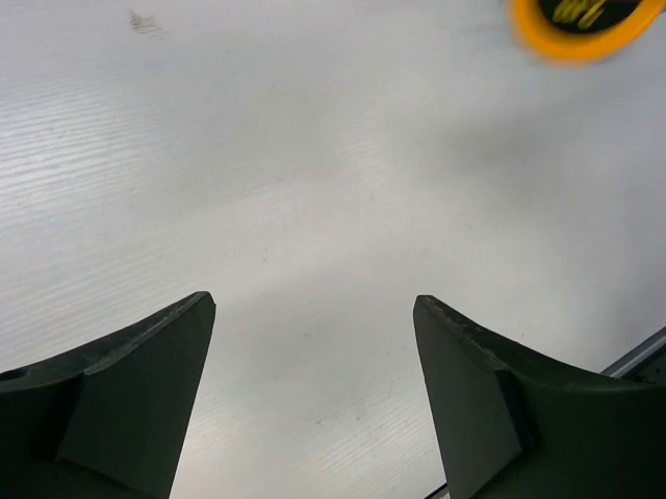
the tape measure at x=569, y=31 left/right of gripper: Right.
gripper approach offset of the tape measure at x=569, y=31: 32.6 cm.
